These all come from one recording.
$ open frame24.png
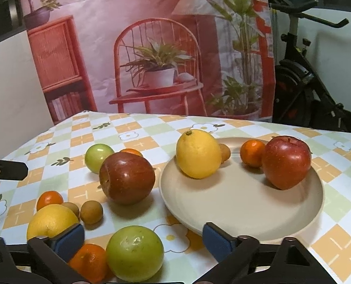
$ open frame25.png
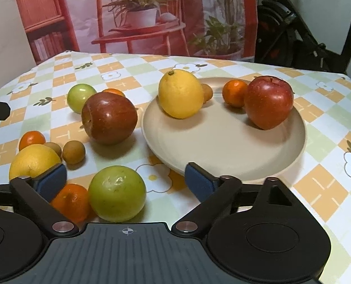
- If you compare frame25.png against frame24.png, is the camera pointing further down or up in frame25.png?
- Down.
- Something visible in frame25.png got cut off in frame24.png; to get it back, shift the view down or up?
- Down.
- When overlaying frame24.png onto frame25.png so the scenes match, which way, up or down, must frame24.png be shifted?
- Up.
